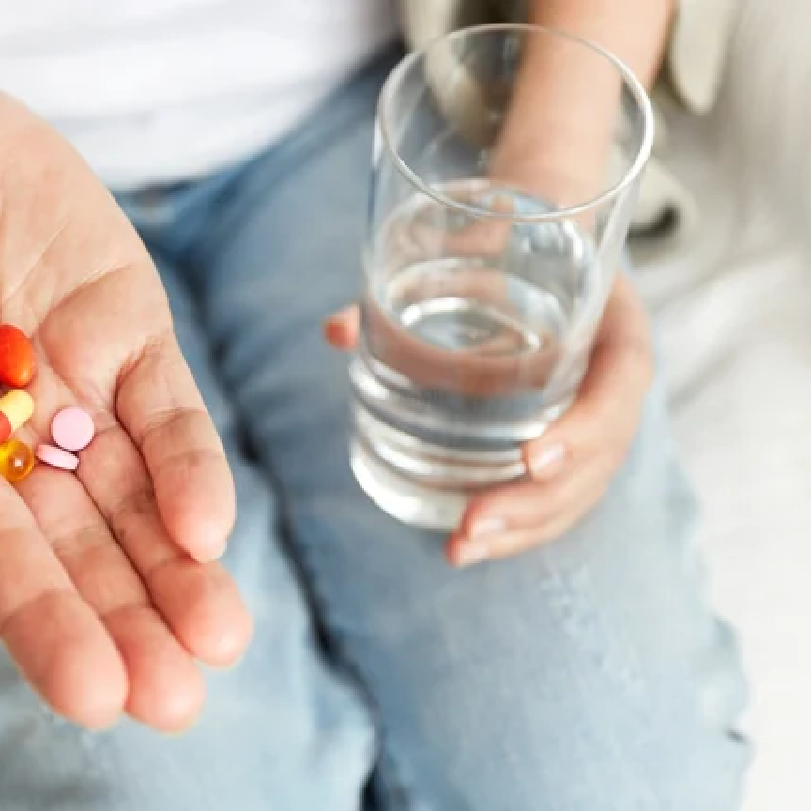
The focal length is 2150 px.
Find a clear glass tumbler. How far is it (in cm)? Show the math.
Pixel: (487, 258)
Opposite edges: (415, 524), (547, 29)
Apparent size = √((547 - 415)² + (524 - 29)²) = 512 px
True size ≈ 13.0 cm
Depth = focal length × true size / apparent size = 2150 × 13.0 / 512 = 54.6 cm
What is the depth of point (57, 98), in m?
0.605
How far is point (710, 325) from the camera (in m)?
0.615
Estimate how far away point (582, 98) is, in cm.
54.9
